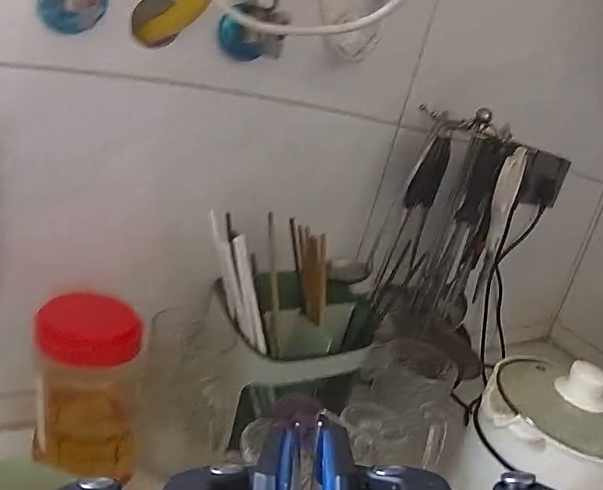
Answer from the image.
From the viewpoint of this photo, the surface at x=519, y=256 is 38.1 in away.
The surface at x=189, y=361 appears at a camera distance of 20.4 in.
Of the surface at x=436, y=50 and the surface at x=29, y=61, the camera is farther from the surface at x=436, y=50.
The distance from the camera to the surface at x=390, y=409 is 20.5 in.
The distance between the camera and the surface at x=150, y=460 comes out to 21.3 in.
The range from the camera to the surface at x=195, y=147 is 21.1 in.
